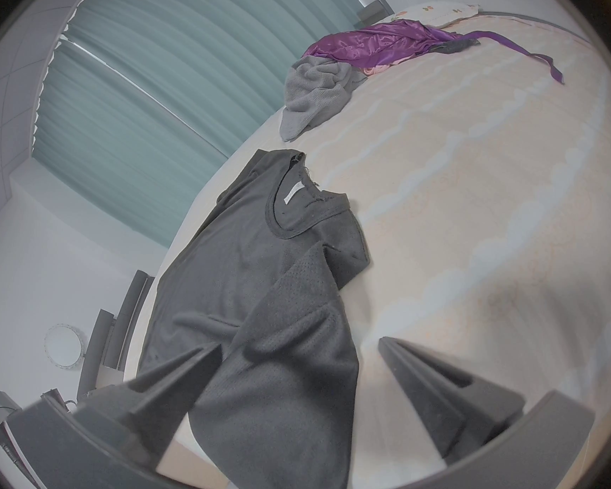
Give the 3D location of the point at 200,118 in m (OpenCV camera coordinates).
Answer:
(-0.860, -1.067, 1.211)

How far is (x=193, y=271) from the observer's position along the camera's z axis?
0.322 meters

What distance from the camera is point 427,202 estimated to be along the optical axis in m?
0.107

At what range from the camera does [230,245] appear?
0.262 metres

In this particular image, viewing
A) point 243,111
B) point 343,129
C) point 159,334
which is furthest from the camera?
point 243,111

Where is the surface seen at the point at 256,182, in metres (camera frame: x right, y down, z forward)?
(-0.094, -0.121, 0.337)

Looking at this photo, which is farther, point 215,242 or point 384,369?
point 215,242

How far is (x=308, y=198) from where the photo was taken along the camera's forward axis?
0.190 m

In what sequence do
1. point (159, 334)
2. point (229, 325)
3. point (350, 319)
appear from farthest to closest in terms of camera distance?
point (159, 334) → point (229, 325) → point (350, 319)

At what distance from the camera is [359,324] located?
0.096 m

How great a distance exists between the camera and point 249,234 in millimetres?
239

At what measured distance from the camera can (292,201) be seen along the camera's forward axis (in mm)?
209

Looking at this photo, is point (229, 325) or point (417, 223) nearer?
point (417, 223)

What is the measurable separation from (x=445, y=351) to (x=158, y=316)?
53.3 centimetres

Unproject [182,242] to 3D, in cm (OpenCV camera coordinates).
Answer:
(-46.7, -1.0, 60.8)

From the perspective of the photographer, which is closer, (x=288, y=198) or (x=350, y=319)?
(x=350, y=319)

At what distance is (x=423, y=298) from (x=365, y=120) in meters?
0.233

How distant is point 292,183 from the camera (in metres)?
0.236

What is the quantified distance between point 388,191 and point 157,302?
2.036ft

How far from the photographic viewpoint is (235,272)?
0.689ft

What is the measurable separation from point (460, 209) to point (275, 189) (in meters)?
0.228

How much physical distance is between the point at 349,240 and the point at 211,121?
1730 mm

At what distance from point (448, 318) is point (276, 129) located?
2.195 ft
